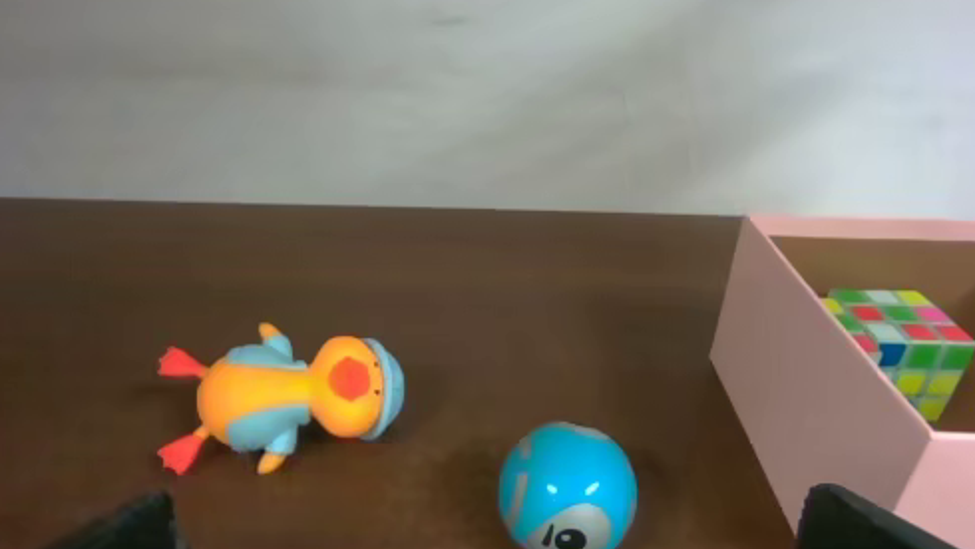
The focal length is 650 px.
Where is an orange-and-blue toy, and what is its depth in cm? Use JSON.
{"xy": [263, 390], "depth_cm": 31.2}
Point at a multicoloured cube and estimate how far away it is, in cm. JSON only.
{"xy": [896, 323], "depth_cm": 35.6}
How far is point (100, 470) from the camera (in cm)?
32.3
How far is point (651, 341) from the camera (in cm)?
43.9
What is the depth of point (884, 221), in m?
0.372
